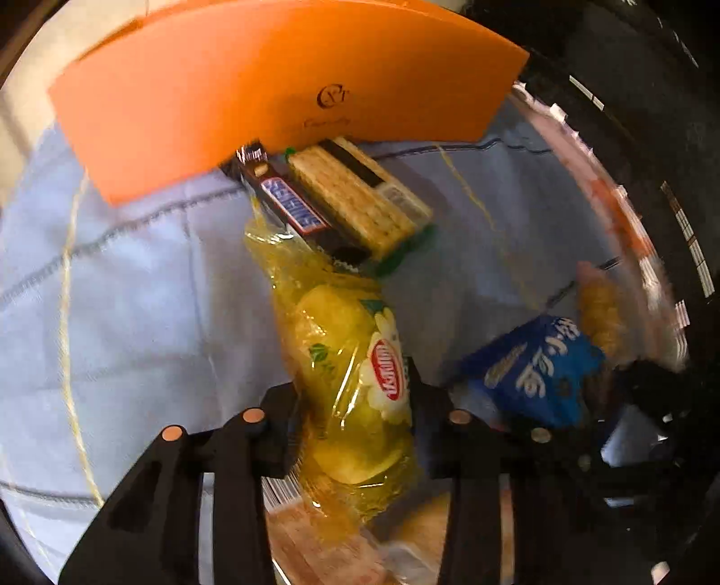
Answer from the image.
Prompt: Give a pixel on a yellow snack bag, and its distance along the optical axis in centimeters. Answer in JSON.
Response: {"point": [355, 360], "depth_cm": 8.7}

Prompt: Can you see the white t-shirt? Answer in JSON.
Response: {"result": false}

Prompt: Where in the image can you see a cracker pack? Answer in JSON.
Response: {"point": [360, 193]}

